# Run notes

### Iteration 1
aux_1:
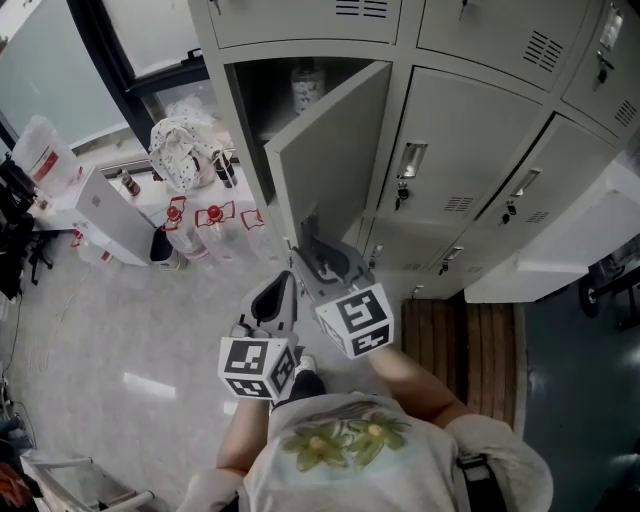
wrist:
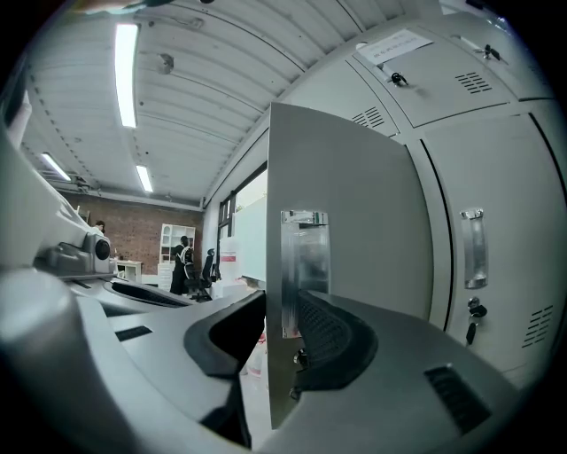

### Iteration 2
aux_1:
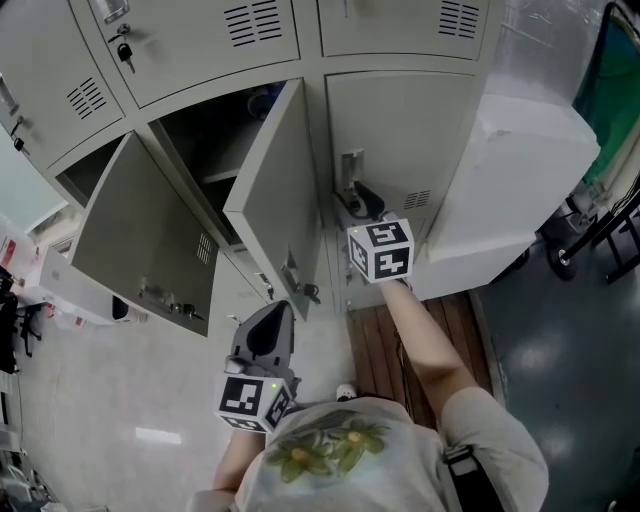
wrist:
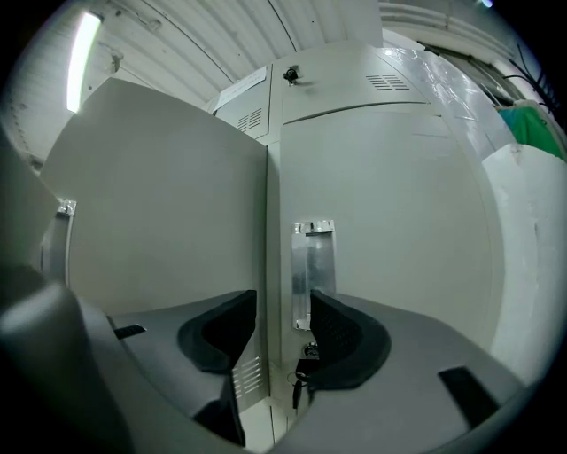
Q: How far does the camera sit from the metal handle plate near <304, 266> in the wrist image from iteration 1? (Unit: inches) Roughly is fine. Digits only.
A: 4
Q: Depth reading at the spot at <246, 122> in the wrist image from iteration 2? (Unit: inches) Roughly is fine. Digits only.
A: 10
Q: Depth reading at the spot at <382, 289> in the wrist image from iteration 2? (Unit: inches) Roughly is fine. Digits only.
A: 5
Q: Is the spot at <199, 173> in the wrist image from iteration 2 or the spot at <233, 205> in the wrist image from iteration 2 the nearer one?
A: spot at <199, 173> in the wrist image from iteration 2
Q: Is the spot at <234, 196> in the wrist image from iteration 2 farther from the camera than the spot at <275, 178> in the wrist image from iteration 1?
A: Yep.
